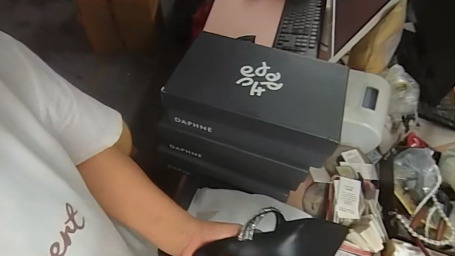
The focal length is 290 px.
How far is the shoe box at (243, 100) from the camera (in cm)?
53.8
